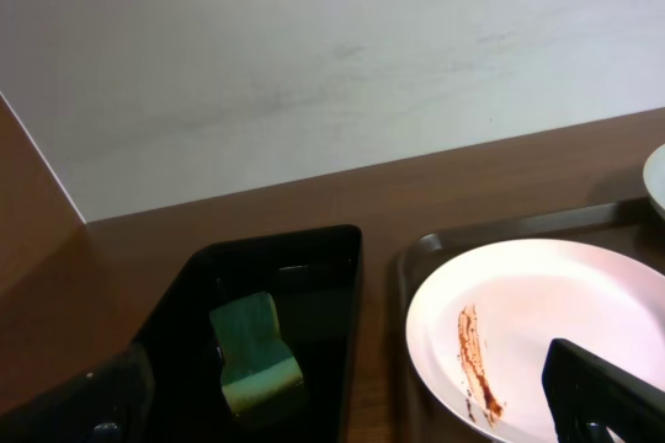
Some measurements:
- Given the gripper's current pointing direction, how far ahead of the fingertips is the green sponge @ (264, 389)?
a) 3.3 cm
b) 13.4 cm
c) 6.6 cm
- b
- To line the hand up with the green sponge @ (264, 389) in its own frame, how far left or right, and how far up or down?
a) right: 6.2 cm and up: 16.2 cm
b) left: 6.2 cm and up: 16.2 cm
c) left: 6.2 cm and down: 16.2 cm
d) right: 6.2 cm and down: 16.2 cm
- c
